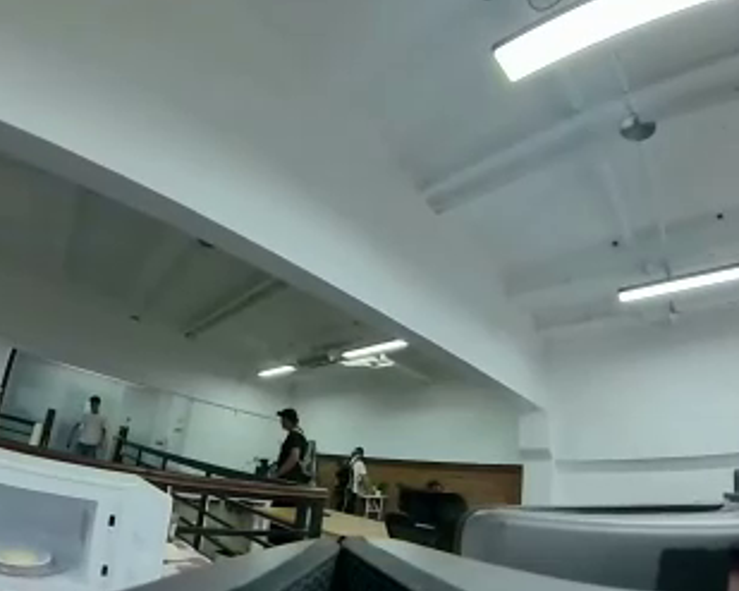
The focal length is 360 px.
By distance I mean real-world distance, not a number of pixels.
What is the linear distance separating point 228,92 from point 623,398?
490.8 cm

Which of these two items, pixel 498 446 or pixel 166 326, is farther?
pixel 166 326

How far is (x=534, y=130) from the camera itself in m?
2.67

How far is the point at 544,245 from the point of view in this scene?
12.008 feet

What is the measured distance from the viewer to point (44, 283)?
13.592 feet

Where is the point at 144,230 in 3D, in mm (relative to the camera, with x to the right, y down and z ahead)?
(-2401, -776, 3518)

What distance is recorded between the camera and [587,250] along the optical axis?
3610mm

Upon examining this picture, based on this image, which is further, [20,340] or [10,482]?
[20,340]

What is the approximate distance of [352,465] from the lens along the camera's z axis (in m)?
4.66

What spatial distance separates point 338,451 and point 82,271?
15.734 ft

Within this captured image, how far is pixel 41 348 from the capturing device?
3.92m

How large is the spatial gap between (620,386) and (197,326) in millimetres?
5956

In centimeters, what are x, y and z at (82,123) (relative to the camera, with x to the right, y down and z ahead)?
(-121.8, -81.4, 127.3)

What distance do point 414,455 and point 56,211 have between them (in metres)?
5.65

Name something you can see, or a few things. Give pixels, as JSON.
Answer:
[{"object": "microwave", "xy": [3, 537]}]

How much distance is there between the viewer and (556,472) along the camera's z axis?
3.98m

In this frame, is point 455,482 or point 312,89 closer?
point 312,89

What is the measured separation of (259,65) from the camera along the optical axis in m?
2.18
